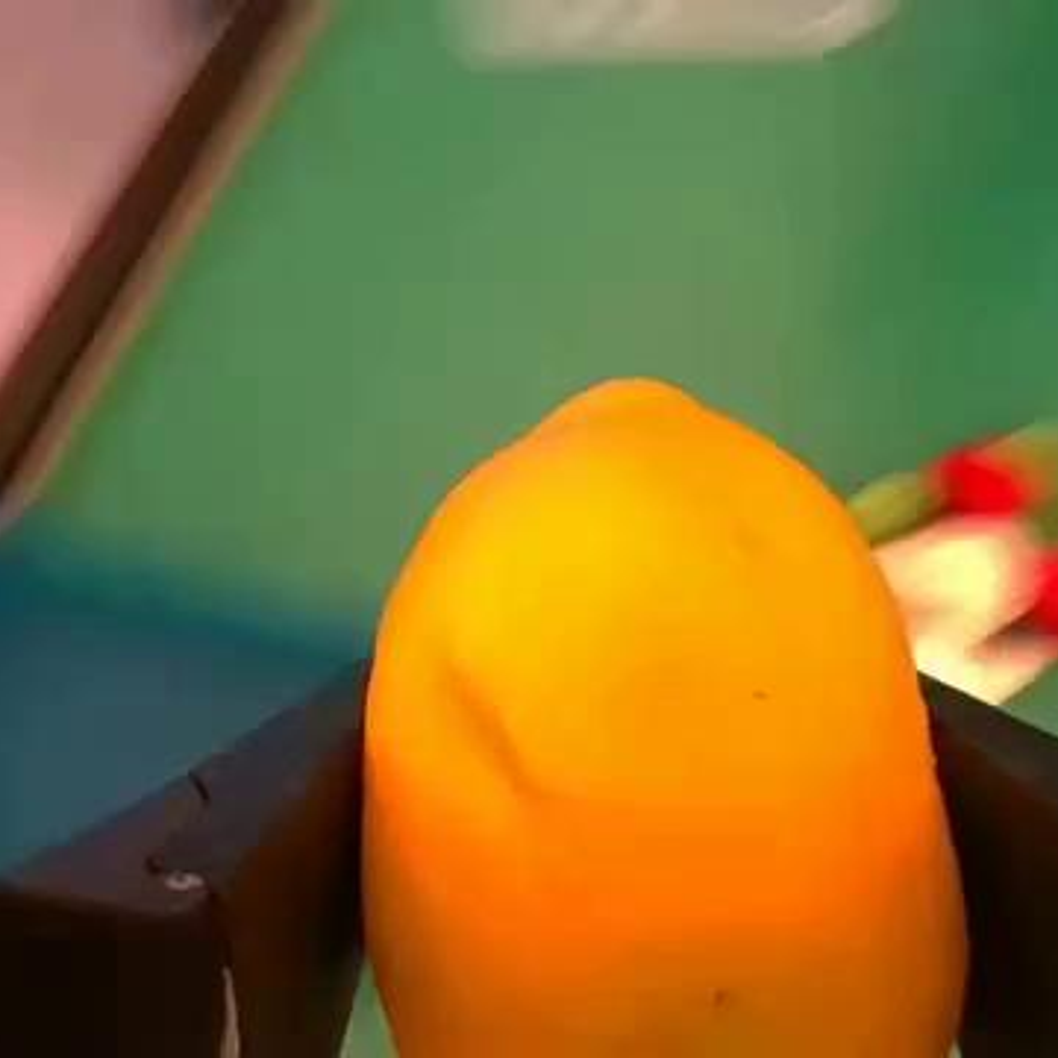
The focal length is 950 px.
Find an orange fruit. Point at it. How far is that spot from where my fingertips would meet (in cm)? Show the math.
Where the fingertips would meet: pixel (637, 704), depth ≈ 11.0 cm
Orange fruit: pixel (662, 871), depth ≈ 7.0 cm
Forward = object depth - fingertip depth = 7.0 - 11.0 = -4.0 cm
Right of the fingertips ≈ -0.2 cm
Down from the fingertips ≈ 0.5 cm
Total distance = √(forward² + right² + down²) = √((-4.0)² + (-0.2)² + 0.5²) = 4.0 cm
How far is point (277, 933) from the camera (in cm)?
6.8
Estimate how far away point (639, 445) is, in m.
0.088
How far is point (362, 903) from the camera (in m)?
0.082
